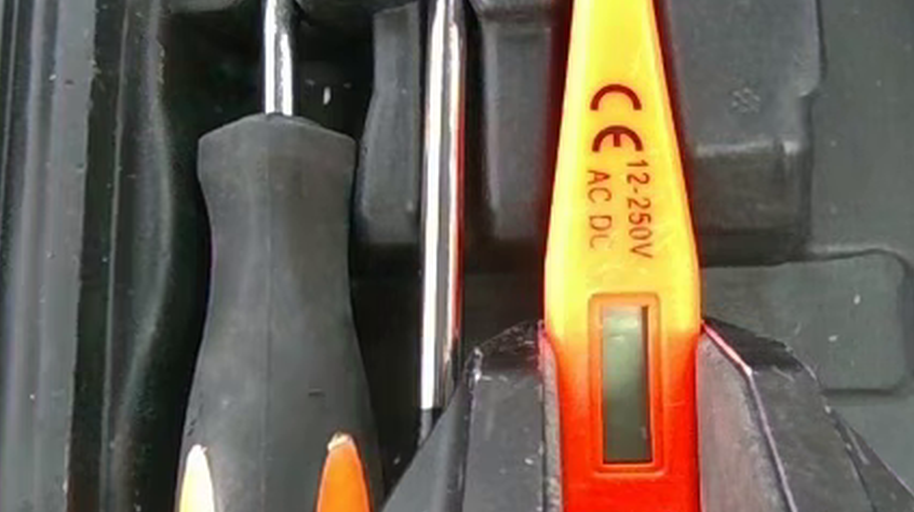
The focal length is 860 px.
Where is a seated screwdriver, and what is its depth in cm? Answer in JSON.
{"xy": [273, 500], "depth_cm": 9.3}
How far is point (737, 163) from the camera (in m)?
0.100
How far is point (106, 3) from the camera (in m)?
0.103
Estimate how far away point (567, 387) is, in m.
0.093
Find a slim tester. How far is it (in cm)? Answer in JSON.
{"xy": [623, 325], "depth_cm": 9.4}
